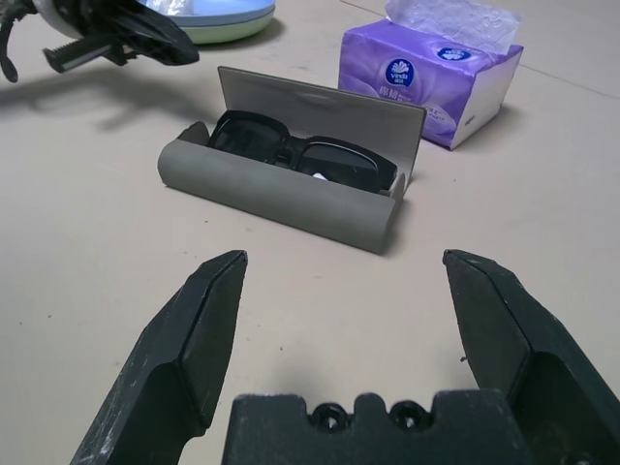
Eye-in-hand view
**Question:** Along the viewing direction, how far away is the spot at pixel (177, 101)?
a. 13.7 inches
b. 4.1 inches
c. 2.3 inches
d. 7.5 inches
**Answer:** a.

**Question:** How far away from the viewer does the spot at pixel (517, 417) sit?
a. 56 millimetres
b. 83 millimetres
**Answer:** b.

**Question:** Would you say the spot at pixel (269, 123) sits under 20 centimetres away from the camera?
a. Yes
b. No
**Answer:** b.

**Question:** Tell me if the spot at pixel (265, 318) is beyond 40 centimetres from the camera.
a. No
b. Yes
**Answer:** a.

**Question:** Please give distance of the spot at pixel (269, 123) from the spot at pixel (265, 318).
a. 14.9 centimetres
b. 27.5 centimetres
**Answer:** a.

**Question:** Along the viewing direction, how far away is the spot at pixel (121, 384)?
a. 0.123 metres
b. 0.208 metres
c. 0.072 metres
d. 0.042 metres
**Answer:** c.

